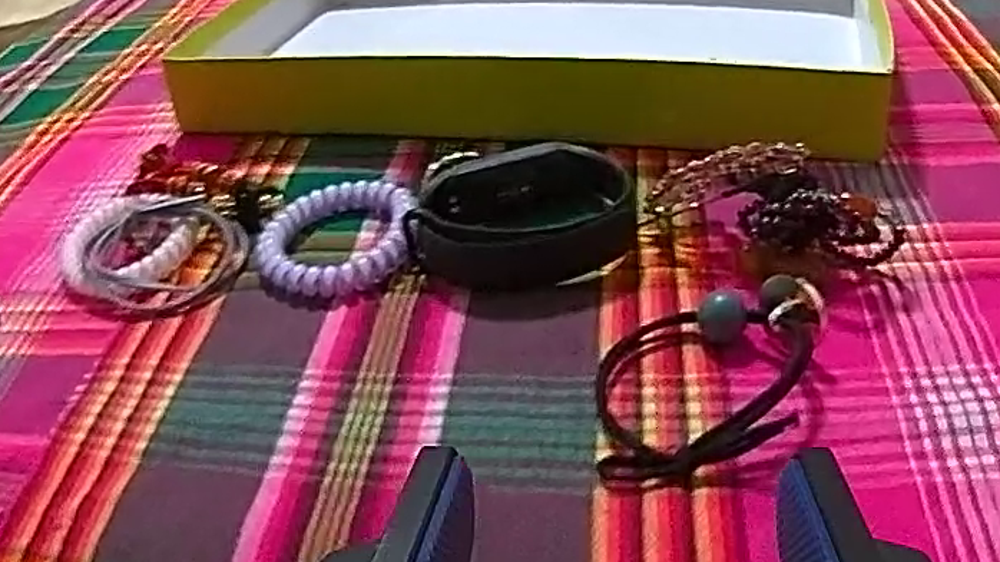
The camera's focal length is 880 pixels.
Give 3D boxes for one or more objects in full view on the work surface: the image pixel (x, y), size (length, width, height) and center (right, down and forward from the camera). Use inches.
1. black cord bracelet: [790, 307], [2.1, 2.1, 0.6], [1.9, 0.8, 7.8] in

